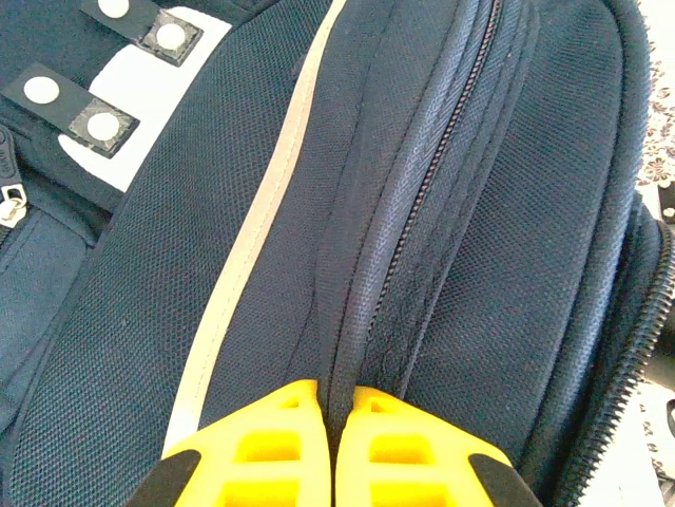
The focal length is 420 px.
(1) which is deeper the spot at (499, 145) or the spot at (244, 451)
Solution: spot at (499, 145)
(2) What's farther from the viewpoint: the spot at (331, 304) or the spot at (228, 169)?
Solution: spot at (228, 169)
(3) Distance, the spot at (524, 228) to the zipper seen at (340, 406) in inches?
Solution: 2.1
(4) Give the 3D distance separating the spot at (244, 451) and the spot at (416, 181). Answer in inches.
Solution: 2.3
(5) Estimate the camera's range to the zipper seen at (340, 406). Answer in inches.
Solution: 3.1
